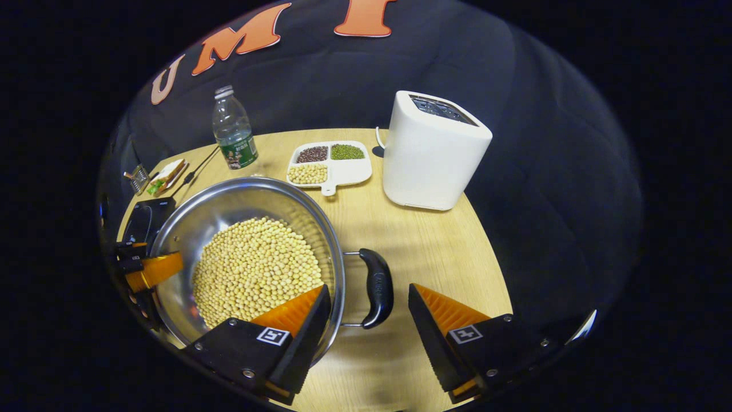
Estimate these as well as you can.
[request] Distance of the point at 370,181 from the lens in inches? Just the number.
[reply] 12.6
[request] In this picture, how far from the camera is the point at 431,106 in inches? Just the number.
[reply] 10.1
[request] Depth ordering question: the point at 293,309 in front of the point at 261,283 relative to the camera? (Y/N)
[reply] Y
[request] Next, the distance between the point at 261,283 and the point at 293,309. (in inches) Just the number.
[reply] 4.2
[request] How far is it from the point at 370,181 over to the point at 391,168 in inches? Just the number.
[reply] 3.0
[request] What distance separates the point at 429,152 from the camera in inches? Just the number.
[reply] 8.0
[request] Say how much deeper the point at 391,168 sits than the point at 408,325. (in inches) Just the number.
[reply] 3.1
